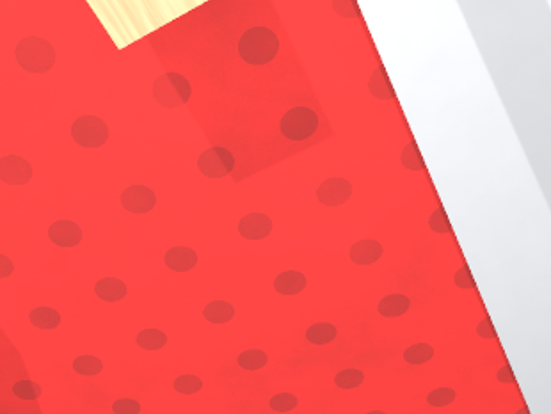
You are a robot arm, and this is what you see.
Q: Estimate the distance from the camera to the spot at pixel x=509, y=374. I need it in millimeters.
A: 403 millimeters, roughly.
Q: Estimate the distance from the camera to the spot at pixel x=86, y=338. I need it in millimeters.
A: 360 millimeters, roughly.
Q: Estimate the distance from the camera to the spot at pixel x=351, y=258. I need it in millimeters.
A: 348 millimeters, roughly.
Q: Estimate the distance from the camera to the spot at pixel x=70, y=64. I need it in millimeters.
A: 279 millimeters, roughly.
Q: Estimate the distance from the camera to the spot at pixel x=176, y=66. I need it in millimeters.
A: 284 millimeters, roughly.
